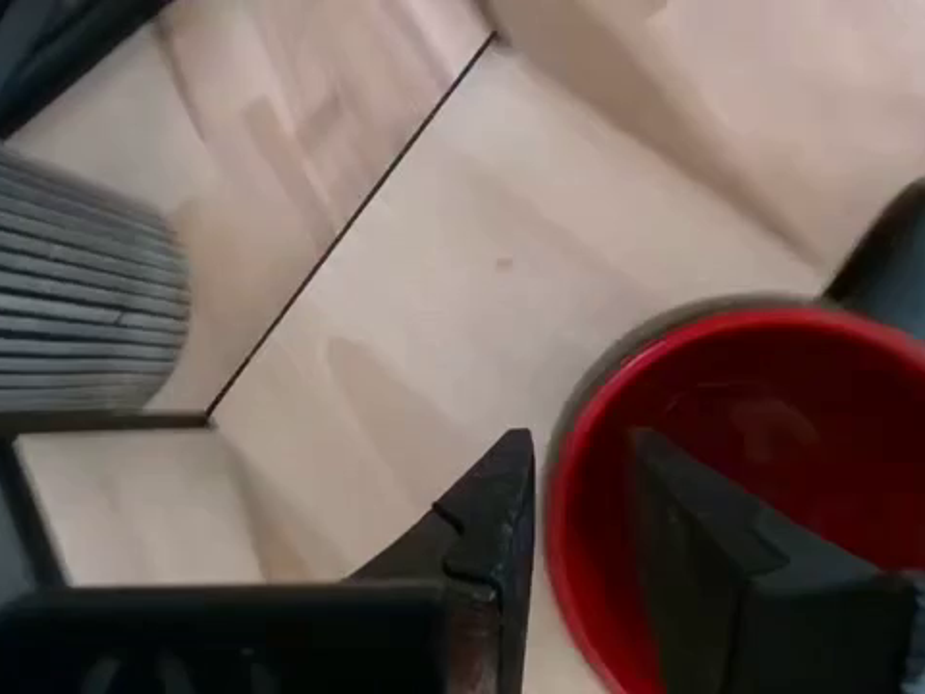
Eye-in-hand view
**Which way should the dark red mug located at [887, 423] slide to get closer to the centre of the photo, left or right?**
left

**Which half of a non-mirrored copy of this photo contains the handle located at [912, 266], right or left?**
right

